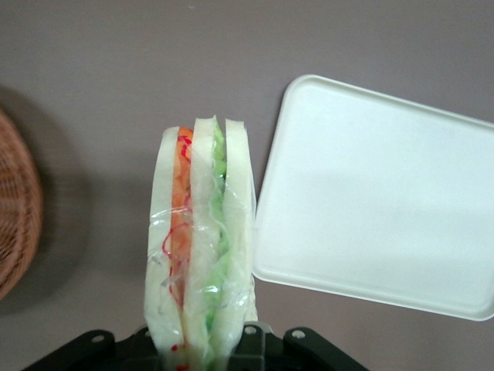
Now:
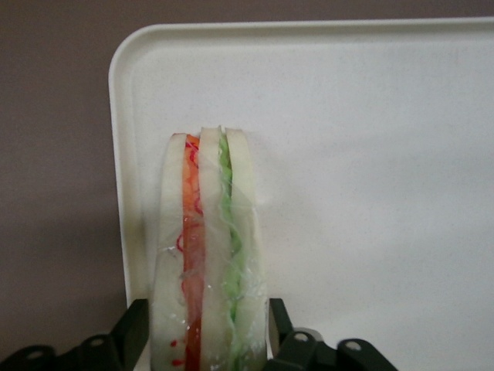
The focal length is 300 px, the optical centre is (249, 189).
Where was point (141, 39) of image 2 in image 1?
[306, 78]
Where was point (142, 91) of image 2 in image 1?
[296, 104]
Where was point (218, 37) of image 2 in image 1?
[342, 88]
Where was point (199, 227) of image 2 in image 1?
moved
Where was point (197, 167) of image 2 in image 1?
moved
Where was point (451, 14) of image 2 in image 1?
[459, 111]
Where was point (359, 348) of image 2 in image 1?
on the gripper
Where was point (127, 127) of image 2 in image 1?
[284, 120]
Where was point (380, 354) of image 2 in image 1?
on the gripper
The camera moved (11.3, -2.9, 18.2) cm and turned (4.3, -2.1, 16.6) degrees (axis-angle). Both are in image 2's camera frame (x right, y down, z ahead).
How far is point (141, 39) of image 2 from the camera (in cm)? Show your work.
In image 1: (306, 78)
Lens distortion: small
Without the rotation = (306, 78) rotated by (-4.3, 2.1, -16.6) degrees = (285, 89)
Shift in x = 285 − 141 = 144 px
Pixels from centre = 285 − 249 = 36 px
Depth = (focal length × move right − pixels from centre × move ahead) ÷ shift = (300 × 11.3 − 36 × 18.2) ÷ 144 = (3390 − 655.2) ÷ 144 = 2734.8 ÷ 144 = 19.0 cm
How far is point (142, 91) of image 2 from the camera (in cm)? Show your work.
In image 1: (296, 104)
Lens distortion: small
Without the rotation = (296, 104) rotated by (-4.3, 2.1, -16.6) degrees = (283, 116)
Shift in x = 283 − 142 = 141 px
Pixels from centre = 283 − 249 = 34 px
Depth = (focal length × move right − pixels from centre × move ahead) ÷ shift = (300 × 11.3 − 34 × 18.2) ÷ 141 = (3390 − 618.8) ÷ 141 = 2771.2 ÷ 141 = 19.7 cm
